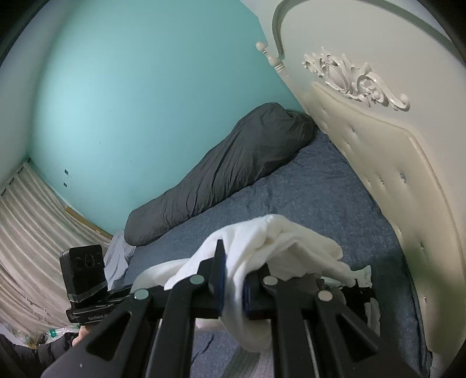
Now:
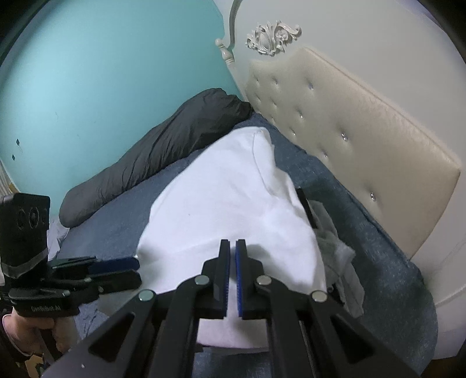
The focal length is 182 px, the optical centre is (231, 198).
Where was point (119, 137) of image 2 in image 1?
[176, 162]
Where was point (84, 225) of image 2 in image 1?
[152, 248]
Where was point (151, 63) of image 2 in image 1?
[190, 82]
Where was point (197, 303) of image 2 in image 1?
on the gripper
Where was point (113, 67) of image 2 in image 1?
[149, 93]
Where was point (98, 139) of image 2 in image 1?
[153, 165]
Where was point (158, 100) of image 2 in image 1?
[209, 121]
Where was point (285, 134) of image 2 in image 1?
[358, 175]
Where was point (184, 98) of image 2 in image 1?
[238, 115]
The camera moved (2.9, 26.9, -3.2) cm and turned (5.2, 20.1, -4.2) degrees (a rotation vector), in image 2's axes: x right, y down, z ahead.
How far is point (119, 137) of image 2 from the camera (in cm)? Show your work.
In image 1: (176, 162)
Lens distortion: too large to triangulate
Depth by eye: about 119.0 cm
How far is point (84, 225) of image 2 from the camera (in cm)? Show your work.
In image 1: (152, 248)
Lens distortion: too large to triangulate
Depth by eye: about 112.5 cm
